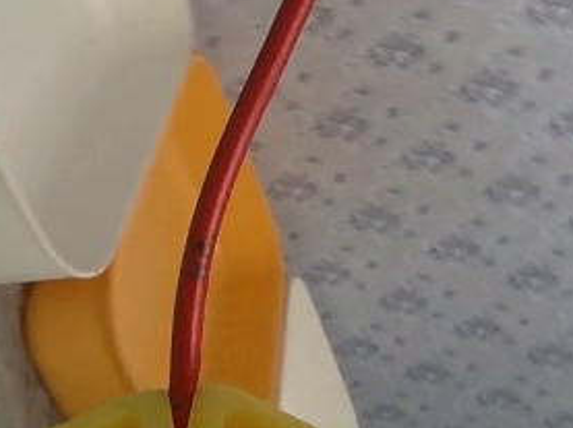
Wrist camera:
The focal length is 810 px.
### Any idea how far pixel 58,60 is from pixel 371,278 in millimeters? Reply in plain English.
The distance is about 431 millimeters.

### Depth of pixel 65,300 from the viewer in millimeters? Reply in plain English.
Around 448 millimeters.

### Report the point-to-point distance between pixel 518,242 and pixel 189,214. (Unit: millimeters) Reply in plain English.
My estimate is 323 millimeters.

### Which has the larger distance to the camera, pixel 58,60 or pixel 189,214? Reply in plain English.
Pixel 189,214, it's more distant.

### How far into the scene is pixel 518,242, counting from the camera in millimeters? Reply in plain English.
It's roughly 836 millimeters from the lens.

